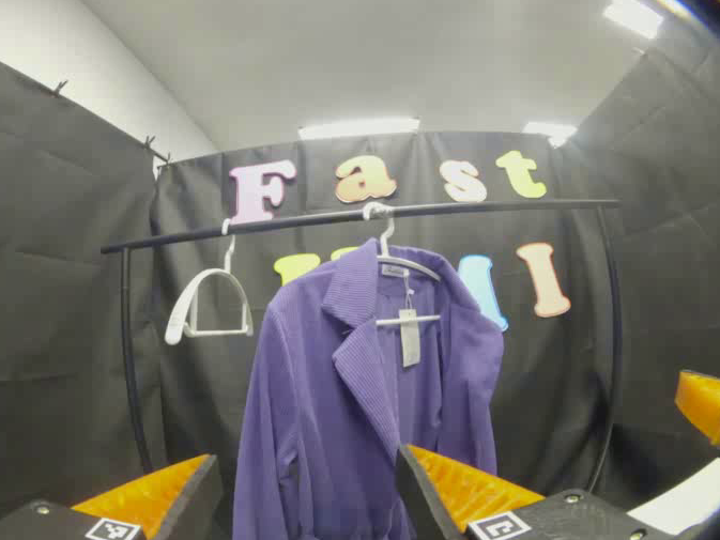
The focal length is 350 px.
**What's the camera's distance to pixel (x=105, y=322), in millimeters?**
Around 820mm.

**For this photo, is pixel (x=214, y=34) or pixel (x=227, y=358) closer to the camera?**
Pixel (x=227, y=358).

**Along the viewing direction, how far away is pixel (x=118, y=133), in millimeters?**
Around 1050mm.

**What's the distance to pixel (x=168, y=293) from the camera position, in millimeters?**
Around 1026mm.

**For this image, determine the depth of pixel (x=152, y=381). Use millimeters.**
Around 909mm.

**710mm: is pixel (x=461, y=246) farther than that from the camera?**
Yes.

